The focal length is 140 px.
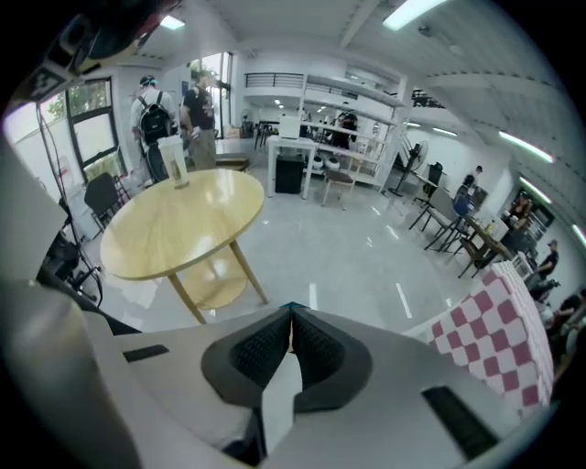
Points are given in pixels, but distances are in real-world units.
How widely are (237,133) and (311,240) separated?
21.217 feet

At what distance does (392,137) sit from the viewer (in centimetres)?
228.0

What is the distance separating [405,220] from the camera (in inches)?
78.85

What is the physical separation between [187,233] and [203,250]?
0.09m

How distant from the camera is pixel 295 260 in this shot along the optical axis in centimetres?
119.4

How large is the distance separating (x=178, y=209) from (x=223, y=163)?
3.06 meters

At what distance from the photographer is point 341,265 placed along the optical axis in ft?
3.95

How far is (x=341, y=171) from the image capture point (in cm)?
266.0

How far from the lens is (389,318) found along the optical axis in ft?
2.80

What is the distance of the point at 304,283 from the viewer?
1.04 metres

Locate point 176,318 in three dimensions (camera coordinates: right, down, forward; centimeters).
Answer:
(-81.4, 56.3, 70.6)

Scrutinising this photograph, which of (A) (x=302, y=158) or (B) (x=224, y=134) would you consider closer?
(A) (x=302, y=158)

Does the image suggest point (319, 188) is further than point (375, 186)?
No

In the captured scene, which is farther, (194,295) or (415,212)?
(415,212)

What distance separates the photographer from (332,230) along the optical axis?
1555mm

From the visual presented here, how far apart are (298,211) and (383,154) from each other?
2.71 m

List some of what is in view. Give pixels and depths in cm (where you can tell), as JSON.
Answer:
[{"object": "bin", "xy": [289, 175], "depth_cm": 189.6}, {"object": "cup", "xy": [171, 158]}]

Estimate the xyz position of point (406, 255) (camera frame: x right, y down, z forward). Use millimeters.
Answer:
(1380, 212, 1389)
